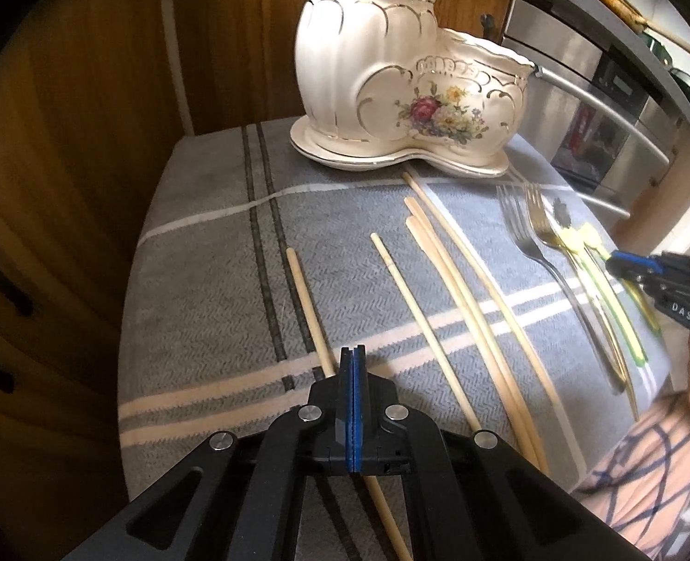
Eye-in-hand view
Prompt: Give me the depth of the grey striped cloth at (206, 277). Reply in plain English.
Response: The camera is 15 cm from the grey striped cloth at (206, 277).

Prompt: Give me the depth of the spot at (462, 179). Reply in plain English.
Response: The camera is 22 cm from the spot at (462, 179).

Prompt: Give me the depth of the cream double ceramic holder at (400, 88). Reply in plain English.
Response: The camera is 14 cm from the cream double ceramic holder at (400, 88).

Prompt: Give me the depth of the spot at (328, 89). Reply in plain English.
Response: The camera is 14 cm from the spot at (328, 89).

Prompt: Give me the depth of the spot at (419, 312). Reply in plain English.
Response: The camera is 14 cm from the spot at (419, 312).

Prompt: Give me the depth of the spot at (226, 165). Reply in plain English.
Response: The camera is 21 cm from the spot at (226, 165).

